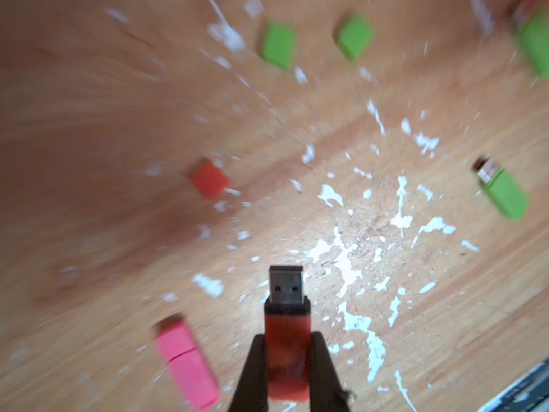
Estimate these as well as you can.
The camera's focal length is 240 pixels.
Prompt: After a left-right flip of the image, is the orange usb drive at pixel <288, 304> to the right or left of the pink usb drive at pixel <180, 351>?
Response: left

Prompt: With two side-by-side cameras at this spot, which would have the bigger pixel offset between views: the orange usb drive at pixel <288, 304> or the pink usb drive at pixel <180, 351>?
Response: the orange usb drive

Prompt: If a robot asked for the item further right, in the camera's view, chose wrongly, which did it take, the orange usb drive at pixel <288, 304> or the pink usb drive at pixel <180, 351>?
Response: the pink usb drive

